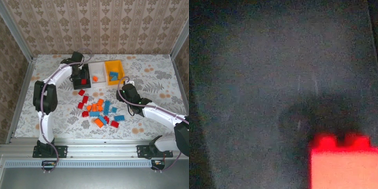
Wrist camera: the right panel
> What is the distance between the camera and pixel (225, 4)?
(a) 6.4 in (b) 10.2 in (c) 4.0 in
a
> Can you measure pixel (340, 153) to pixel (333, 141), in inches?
0.5 in
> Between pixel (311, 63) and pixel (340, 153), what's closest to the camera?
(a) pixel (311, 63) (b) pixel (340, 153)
b
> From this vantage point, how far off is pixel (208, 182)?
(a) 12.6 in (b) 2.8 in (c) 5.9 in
c
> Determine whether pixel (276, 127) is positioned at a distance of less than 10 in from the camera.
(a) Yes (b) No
a
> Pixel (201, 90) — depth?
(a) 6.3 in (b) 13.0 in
a
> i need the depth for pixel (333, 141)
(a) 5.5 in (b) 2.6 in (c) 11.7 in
a
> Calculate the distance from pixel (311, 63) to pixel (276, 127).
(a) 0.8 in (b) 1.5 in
b
